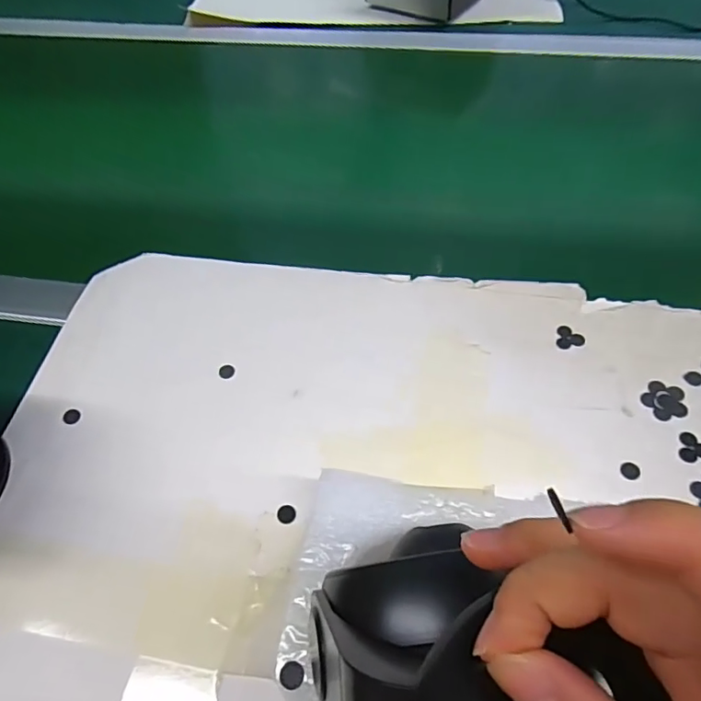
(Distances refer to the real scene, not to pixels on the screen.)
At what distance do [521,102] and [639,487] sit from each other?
3.394 feet

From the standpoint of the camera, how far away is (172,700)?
242 mm

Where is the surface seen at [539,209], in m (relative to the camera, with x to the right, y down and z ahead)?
(0.459, -0.343, 1.240)

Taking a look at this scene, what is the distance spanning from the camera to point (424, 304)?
1.228ft

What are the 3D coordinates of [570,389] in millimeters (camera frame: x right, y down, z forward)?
(140, 25, 324)

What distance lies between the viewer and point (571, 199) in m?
1.223

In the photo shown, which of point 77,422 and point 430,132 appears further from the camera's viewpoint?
point 430,132

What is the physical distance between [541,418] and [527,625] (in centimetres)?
20.6

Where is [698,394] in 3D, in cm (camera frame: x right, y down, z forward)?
(21.8, 2.7, 32.0)

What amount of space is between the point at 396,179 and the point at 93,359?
1.027 meters

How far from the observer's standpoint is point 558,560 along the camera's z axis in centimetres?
12.7

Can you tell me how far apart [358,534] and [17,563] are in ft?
0.664

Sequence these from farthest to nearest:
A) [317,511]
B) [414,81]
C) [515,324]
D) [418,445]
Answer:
[414,81]
[515,324]
[418,445]
[317,511]

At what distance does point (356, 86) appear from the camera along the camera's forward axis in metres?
1.131

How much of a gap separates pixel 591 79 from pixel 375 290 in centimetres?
99.7

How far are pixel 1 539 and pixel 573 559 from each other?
1.032ft

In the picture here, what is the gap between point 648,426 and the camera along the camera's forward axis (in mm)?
310

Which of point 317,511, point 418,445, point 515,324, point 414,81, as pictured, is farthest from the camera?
point 414,81

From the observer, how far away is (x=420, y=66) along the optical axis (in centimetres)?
109.3

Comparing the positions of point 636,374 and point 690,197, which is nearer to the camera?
point 636,374

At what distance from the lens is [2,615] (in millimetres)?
278

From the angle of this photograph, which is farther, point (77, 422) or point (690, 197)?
point (690, 197)

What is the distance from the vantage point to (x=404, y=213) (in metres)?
1.289
